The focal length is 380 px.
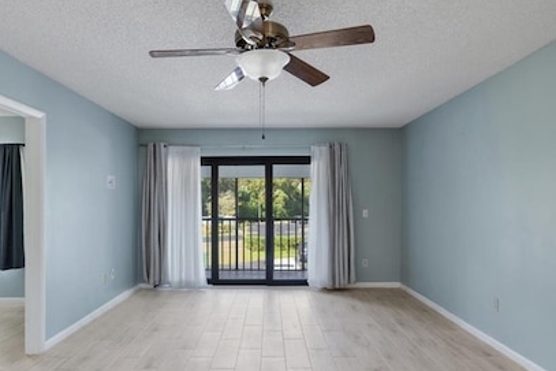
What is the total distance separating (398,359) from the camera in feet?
10.5

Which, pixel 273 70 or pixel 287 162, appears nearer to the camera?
pixel 273 70

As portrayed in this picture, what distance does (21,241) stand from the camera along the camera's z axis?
16.2 feet

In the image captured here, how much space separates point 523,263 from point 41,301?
4.18m

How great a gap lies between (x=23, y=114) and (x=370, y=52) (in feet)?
9.75

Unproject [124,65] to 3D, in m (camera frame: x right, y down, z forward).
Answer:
(-1.28, -1.00, 3.16)

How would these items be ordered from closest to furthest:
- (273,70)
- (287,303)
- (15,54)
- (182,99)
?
(273,70) → (15,54) → (182,99) → (287,303)

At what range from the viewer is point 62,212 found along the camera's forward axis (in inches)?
146

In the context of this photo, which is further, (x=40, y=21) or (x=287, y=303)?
(x=287, y=303)

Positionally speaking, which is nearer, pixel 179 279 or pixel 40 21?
pixel 40 21

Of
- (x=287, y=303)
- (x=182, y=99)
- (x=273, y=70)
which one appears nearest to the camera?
(x=273, y=70)

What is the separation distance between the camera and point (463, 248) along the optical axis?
13.4 feet

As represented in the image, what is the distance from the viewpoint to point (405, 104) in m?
4.56

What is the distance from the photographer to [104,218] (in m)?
4.72

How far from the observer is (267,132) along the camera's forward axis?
19.6 ft

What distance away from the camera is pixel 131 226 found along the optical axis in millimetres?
5698

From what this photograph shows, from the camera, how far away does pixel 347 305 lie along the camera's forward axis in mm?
4871

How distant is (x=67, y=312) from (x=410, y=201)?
15.2ft

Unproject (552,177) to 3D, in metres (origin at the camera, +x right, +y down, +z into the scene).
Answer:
(2.03, -0.06, 2.83)

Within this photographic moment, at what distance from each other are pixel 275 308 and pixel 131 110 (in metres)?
3.09

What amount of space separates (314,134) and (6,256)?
4.63 m

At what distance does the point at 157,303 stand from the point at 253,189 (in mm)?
2245

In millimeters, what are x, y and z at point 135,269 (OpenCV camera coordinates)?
(-2200, 1293, 5752)
